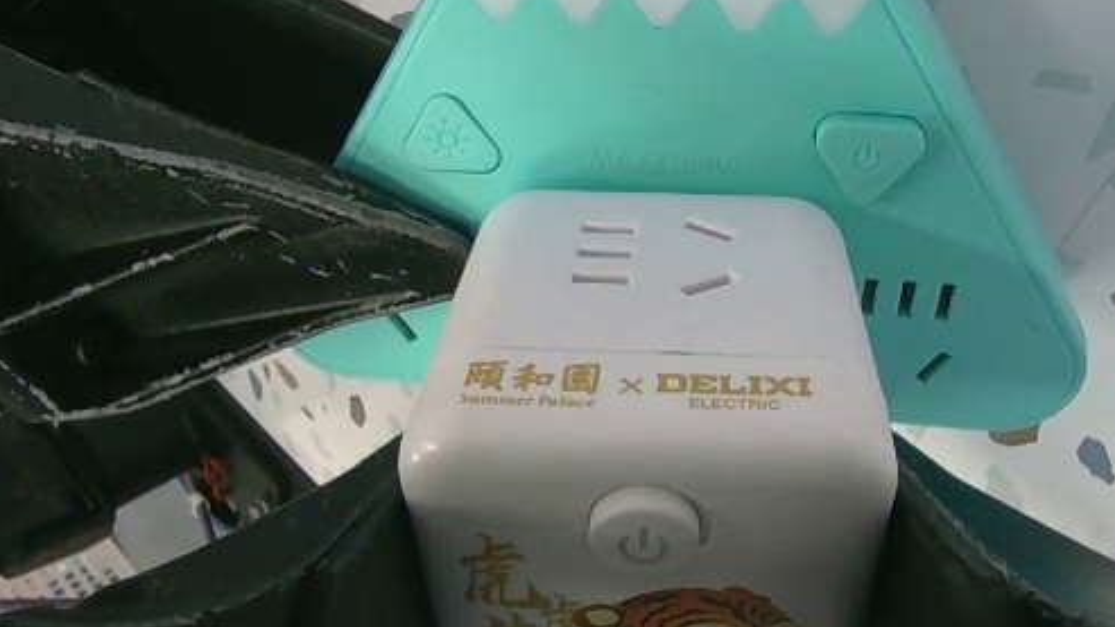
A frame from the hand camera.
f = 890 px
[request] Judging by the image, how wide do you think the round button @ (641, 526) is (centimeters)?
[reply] roughly 1.2cm
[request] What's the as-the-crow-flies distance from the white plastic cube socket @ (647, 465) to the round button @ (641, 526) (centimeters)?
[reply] It comes to 0.8cm.
